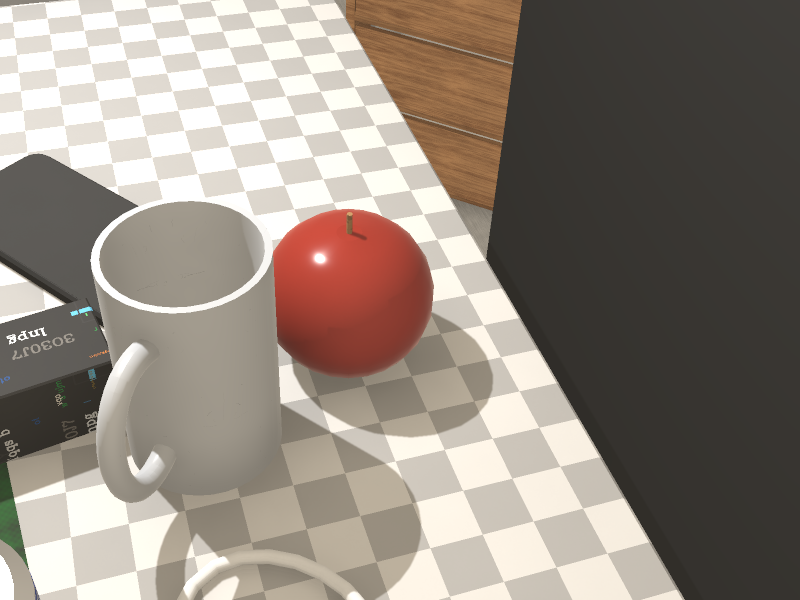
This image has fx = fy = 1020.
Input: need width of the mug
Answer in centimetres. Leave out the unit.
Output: 6.3
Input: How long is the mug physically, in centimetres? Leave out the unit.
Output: 12.3
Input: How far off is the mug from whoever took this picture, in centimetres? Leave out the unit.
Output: 36.7
